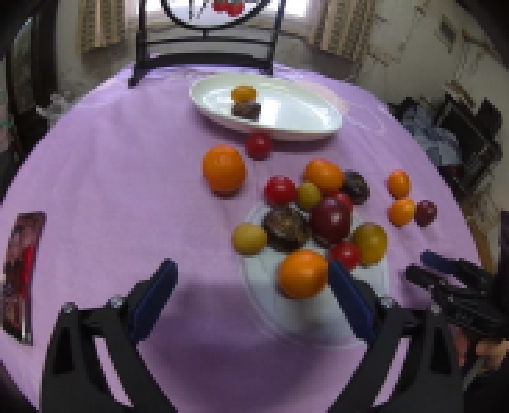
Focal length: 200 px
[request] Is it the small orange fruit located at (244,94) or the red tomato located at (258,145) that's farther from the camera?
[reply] small orange fruit
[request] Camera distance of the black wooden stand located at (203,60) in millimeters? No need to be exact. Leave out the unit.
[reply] 385
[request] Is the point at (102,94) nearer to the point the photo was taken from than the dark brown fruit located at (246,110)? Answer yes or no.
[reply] No
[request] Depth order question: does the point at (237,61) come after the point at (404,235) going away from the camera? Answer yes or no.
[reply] Yes
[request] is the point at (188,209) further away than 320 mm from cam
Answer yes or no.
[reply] No
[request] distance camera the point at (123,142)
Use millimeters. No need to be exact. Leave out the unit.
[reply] 213
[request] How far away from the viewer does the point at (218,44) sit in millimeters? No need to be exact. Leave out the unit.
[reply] 770
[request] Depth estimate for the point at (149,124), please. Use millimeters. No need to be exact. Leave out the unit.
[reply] 243
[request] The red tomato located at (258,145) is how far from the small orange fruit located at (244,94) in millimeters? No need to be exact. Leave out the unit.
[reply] 127
